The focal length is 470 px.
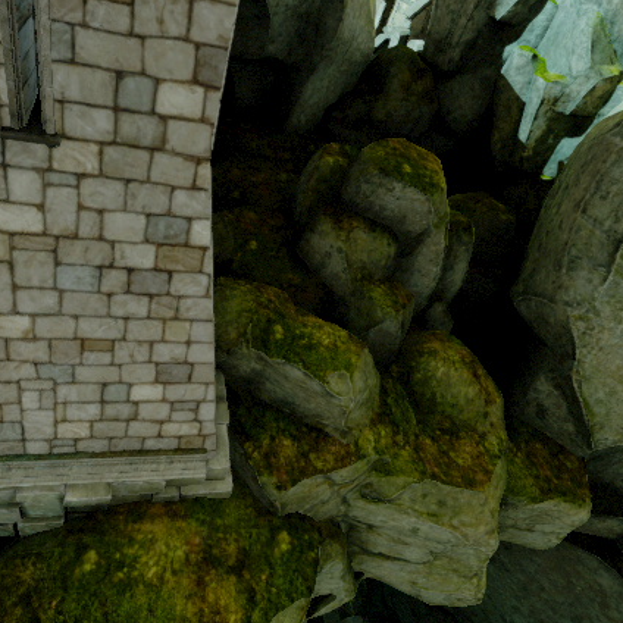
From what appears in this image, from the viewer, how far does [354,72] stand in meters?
15.2

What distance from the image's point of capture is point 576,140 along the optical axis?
14114 millimetres

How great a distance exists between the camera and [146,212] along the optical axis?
4741 mm

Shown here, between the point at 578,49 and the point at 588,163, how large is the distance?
5.72 m

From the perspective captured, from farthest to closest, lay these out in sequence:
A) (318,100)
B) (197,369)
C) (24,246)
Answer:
(318,100), (197,369), (24,246)

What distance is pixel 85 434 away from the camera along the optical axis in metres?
6.48

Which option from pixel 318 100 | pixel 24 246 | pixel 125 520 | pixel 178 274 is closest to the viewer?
pixel 24 246

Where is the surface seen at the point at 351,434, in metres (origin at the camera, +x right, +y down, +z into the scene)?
(0.64, 2.05, 8.54)

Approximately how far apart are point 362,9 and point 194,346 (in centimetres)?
1237

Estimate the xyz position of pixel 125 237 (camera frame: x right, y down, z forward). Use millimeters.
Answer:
(-2021, -813, 4850)

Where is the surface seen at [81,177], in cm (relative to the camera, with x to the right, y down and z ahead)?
(-228, -133, 433)

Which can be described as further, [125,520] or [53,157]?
[125,520]

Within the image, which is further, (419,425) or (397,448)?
(419,425)

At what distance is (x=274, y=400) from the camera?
860 centimetres

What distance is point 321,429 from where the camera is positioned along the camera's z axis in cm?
850

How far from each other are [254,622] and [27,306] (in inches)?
208

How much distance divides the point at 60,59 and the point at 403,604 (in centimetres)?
2176

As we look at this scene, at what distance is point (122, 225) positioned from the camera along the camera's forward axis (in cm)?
476

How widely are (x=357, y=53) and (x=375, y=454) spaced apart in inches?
478

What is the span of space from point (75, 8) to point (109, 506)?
6780 mm

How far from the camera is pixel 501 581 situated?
13447mm

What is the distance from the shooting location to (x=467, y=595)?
9.68 metres
